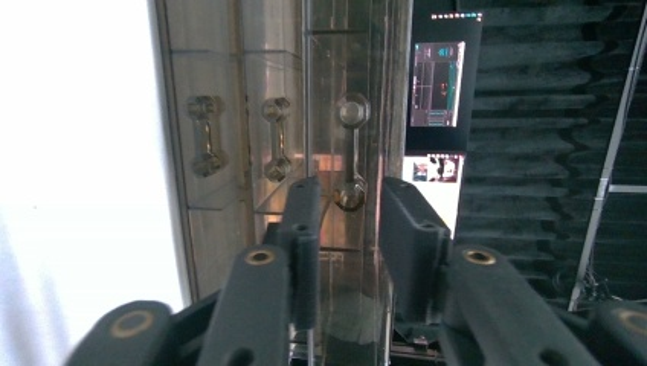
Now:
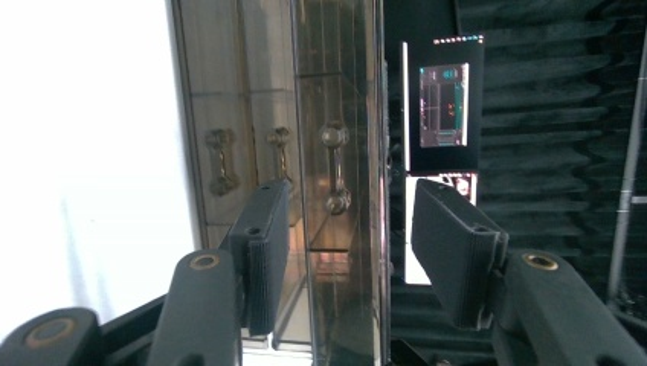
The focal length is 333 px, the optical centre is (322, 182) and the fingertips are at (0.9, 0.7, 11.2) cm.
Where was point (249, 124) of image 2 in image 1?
[242, 91]
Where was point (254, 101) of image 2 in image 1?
[248, 64]
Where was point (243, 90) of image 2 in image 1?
[235, 50]
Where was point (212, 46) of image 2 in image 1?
out of view
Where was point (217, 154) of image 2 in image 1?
[202, 126]
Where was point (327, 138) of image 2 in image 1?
[344, 114]
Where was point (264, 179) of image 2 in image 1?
[257, 158]
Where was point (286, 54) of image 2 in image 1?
[286, 10]
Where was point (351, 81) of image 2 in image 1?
[373, 45]
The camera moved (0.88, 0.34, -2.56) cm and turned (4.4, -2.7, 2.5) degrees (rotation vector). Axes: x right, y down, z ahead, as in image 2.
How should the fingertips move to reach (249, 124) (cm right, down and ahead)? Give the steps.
In image 1: (242, 91)
Lens distortion: small
Corrected for the turn = (242, 91) rotated by (-4.4, 2.7, -2.5) degrees = (256, 122)
Disparity in x = 256 - 249 = 7 px, too small to triangulate
Estimated depth: about 17.0 cm
Right of the camera = (x - centre x) * depth / focal length = (249 - 322) * 17.0 / 333 = -3.7 cm
Down from the camera = (y - centre y) * depth / focal length = (124 - 182) * 17.0 / 333 = -3.0 cm
Offset = (right, down, depth) - fingertips = (-3.7, -3.0, 17.0) - (0.9, 0.7, 11.2) = (-4.6, -3.7, 5.8) cm
Between the fingers? no
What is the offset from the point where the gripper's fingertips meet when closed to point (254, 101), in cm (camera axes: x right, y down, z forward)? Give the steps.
In image 1: (248, 64)
Lens distortion: small
Corrected for the turn = (248, 64) rotated by (-4.4, 2.7, -2.5) degrees = (261, 96)
Disparity in x = 261 - 254 = 7 px, too small to triangulate
Estimated depth: about 16.8 cm
Right of the camera = (x - centre x) * depth / focal length = (254 - 322) * 16.8 / 333 = -3.4 cm
Down from the camera = (y - centre y) * depth / focal length = (101 - 182) * 16.8 / 333 = -4.1 cm
Offset = (right, down, depth) - fingertips = (-3.4, -4.1, 16.8) - (0.9, 0.7, 11.2) = (-4.3, -4.8, 5.6) cm
Between the fingers? no
